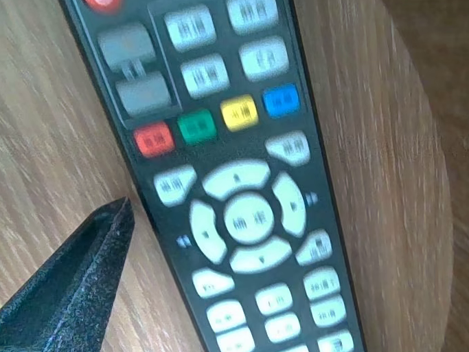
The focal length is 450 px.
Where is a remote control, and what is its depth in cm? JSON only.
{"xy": [189, 44], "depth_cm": 10.4}
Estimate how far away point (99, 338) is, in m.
0.105
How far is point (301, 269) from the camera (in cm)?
13.5
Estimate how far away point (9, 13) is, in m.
0.106
